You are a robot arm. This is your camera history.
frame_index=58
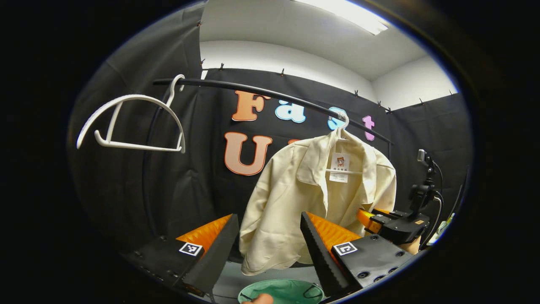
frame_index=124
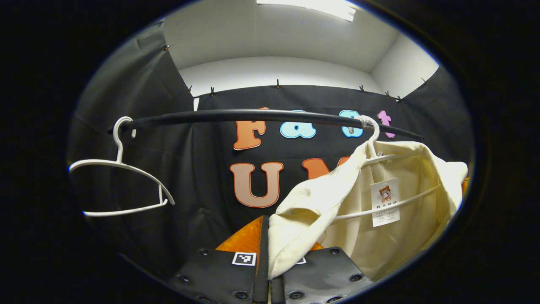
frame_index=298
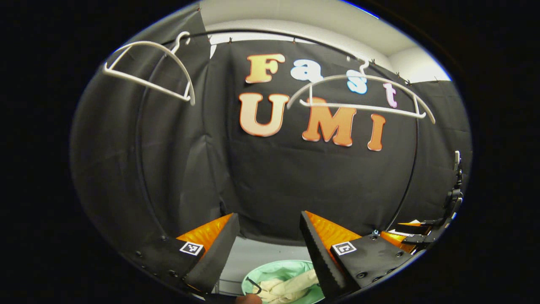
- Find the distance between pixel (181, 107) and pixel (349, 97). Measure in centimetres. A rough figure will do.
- 103 centimeters.
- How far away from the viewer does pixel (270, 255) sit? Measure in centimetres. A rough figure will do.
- 82 centimeters.
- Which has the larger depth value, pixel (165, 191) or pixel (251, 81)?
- Pixel (251, 81).
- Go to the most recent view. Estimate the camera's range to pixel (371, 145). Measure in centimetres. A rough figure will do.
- 73 centimeters.
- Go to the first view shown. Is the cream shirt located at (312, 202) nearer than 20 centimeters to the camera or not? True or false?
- False.
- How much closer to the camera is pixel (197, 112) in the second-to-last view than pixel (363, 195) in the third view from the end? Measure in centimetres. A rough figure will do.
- 9 centimeters.
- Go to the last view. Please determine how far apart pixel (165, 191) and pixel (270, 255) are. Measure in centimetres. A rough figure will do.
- 97 centimeters.
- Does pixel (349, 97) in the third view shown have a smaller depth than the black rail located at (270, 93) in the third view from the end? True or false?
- False.
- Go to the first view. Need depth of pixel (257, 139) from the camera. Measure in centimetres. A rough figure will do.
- 89 centimeters.
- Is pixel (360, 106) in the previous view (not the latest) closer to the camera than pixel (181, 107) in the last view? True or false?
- False.
